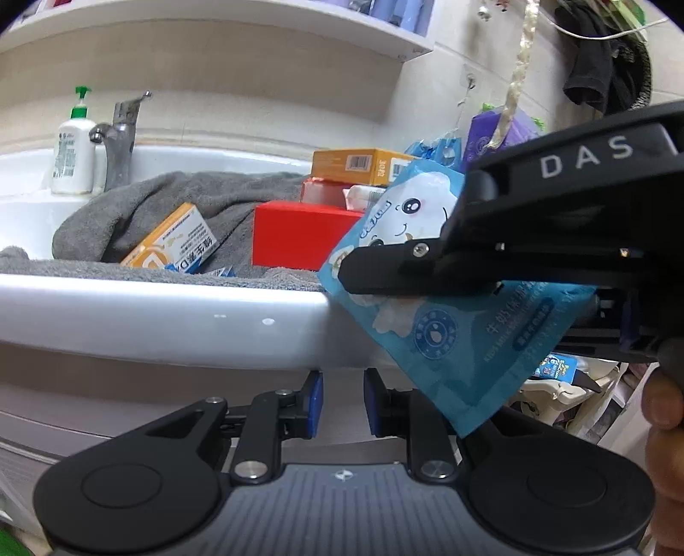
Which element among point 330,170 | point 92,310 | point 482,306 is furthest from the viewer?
point 330,170

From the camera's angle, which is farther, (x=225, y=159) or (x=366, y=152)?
(x=225, y=159)

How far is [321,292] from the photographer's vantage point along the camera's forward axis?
152 millimetres

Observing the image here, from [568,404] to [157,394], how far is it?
48.5 centimetres

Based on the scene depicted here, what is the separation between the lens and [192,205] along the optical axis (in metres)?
0.357

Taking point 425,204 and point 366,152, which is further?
point 366,152

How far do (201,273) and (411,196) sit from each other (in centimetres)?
35.5

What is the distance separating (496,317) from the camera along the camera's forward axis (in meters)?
0.085

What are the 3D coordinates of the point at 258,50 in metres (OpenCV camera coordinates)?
(-0.149, -0.437, 0.418)

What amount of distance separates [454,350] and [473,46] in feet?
2.426

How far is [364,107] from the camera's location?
1.697 feet

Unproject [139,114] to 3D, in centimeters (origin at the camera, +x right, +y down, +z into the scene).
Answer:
(-36.4, -32.9, 40.8)

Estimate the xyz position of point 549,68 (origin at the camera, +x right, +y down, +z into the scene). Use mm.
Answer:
(556, -623, 547)

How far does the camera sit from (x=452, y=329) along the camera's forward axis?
0.309ft

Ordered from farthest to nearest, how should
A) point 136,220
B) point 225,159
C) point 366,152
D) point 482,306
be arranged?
point 225,159 → point 136,220 → point 366,152 → point 482,306

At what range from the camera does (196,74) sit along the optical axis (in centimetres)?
40.9

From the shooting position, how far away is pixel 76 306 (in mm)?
106

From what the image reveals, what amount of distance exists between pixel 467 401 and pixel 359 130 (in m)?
0.570

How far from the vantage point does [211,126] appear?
46.4 cm

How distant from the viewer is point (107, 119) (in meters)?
0.388

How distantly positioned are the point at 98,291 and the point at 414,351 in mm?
133

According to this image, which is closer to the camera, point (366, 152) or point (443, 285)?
point (443, 285)

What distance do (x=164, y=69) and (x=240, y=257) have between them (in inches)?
15.50
